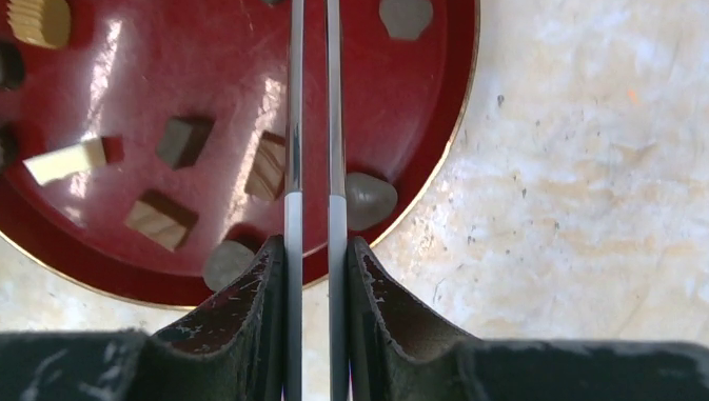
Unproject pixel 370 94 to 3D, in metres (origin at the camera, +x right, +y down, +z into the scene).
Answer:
(0.008, -0.060, 0.254)

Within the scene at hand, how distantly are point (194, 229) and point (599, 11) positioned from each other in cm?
26.2

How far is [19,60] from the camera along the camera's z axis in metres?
0.24

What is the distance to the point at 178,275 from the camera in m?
0.28

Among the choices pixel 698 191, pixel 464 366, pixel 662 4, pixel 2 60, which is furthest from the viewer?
pixel 698 191

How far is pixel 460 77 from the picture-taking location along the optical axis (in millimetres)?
237

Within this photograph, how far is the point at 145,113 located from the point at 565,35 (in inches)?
9.42

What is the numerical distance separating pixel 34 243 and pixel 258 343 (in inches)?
9.48

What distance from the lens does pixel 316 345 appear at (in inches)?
11.56

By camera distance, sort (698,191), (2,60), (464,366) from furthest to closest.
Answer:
(698,191) > (2,60) > (464,366)

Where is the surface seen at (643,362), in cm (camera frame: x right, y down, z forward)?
(2.1, 1.2, 3.5)

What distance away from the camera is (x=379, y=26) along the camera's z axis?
0.24m

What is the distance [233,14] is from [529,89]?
0.558ft

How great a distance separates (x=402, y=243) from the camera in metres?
0.28

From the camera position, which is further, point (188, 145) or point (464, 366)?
point (188, 145)

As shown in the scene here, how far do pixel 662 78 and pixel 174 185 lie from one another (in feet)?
0.94

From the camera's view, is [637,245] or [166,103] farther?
[637,245]

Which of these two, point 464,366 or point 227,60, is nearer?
point 464,366

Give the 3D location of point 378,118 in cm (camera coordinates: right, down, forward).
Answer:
(1.3, -4.7, 25.7)

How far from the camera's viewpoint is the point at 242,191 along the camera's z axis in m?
0.27

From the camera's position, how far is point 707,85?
0.26 metres

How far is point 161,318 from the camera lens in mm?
287

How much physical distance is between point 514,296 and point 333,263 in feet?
0.65
